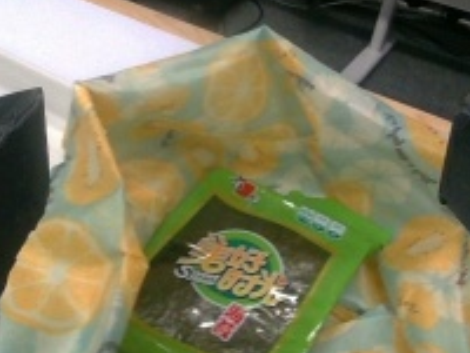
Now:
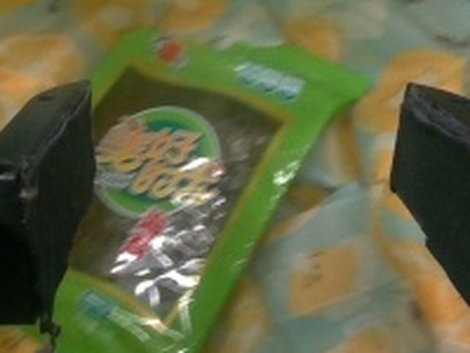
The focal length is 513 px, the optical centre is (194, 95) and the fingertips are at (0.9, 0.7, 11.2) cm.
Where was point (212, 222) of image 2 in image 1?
[279, 319]
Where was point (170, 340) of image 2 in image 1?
out of view
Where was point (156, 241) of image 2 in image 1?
[237, 327]
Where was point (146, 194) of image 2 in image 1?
[229, 291]
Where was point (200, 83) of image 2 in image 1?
[269, 216]
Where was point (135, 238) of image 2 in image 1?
[221, 323]
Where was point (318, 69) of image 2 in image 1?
[354, 219]
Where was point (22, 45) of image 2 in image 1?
[143, 166]
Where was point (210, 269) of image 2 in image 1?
out of view
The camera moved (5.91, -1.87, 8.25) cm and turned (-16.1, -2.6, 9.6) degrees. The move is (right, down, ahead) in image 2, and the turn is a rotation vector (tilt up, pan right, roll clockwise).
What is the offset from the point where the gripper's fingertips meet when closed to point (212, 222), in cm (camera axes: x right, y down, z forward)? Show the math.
In image 1: (279, 319)
Lens distortion: small
Corrected for the turn = (279, 319) rotated by (16.1, 2.6, -9.6) degrees = (318, 147)
Disparity in x = 318 - 212 = 106 px
Pixels from centre = 318 - 194 = 124 px
Depth = (focal length · move right - pixels from centre · move ahead) / disparity = (513 · 5.91 - 124 · 8.25) / 106 = (3031.83 - 1023) / 106 = 2008.83 / 106 = 19.0 cm
Right of the camera = (x - centre x) · depth / focal length = (212 - 194) · 19.0 / 513 = 0.7 cm
Down from the camera = (y - centre y) · depth / focal length = (222 - 95) · 19.0 / 513 = 4.7 cm
From the fingertips = (right, down, depth) - fingertips = (0.7, 4.7, 19.0) - (0.9, 0.7, 11.2) = (-0.2, 4.0, 7.8) cm
Between the fingers? no
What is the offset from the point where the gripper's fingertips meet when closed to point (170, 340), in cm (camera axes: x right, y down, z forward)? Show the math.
In image 1: out of view, so can't triangulate
Estimated depth ≈ 16.3 cm
Right of the camera = (x - centre x) · depth / focal length = (170 - 194) · 16.3 / 513 = -0.8 cm
Down from the camera = (y - centre y) · depth / focal length = (340 - 95) · 16.3 / 513 = 7.8 cm
From the fingertips = (right, down, depth) - fingertips = (-0.8, 7.8, 16.3) - (0.9, 0.7, 11.2) = (-1.7, 7.1, 5.1) cm
Between the fingers? no
